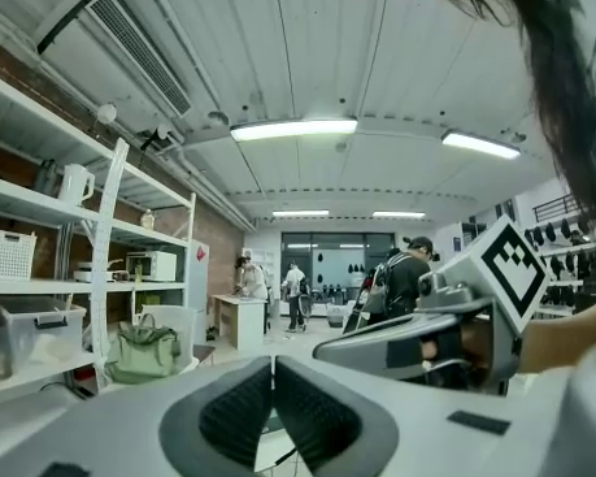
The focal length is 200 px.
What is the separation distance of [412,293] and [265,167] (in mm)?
2734

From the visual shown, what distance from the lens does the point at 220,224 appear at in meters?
3.985

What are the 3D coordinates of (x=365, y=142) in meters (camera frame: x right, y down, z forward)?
(0.914, -1.288, 2.497)

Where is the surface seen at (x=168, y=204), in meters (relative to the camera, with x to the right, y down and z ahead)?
(-1.364, -0.392, 1.807)

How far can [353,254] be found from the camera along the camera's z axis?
480.0 centimetres

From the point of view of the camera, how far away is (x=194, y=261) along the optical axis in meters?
1.950

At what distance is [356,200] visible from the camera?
12.862ft

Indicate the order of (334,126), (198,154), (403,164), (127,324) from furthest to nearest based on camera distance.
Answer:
(403,164) > (198,154) > (334,126) > (127,324)

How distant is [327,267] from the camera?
4727mm

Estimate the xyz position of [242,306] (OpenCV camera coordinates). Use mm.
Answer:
(-808, 988, 2657)

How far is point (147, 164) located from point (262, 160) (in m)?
1.635

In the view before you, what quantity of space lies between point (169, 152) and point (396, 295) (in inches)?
106.02

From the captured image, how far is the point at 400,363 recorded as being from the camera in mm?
107

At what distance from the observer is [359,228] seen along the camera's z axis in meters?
4.917

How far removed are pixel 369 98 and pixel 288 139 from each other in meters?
1.102

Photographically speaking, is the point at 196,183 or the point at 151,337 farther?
the point at 196,183

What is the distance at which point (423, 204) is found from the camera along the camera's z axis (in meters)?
4.066

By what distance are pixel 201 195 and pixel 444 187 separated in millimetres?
4565

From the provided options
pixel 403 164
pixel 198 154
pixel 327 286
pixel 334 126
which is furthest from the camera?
pixel 327 286

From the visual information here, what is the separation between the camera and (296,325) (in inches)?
152.88

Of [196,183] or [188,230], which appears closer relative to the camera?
[188,230]

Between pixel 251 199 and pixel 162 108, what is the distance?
8.555 feet

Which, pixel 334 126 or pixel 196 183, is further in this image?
pixel 196 183
